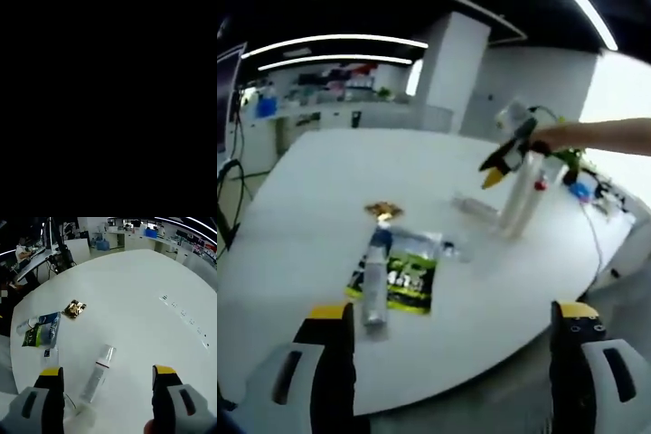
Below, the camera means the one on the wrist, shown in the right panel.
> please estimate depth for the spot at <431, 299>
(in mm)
241 mm.
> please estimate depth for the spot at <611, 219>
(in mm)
718 mm.
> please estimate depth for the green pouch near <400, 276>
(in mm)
259 mm.
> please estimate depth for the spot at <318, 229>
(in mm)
299 mm.
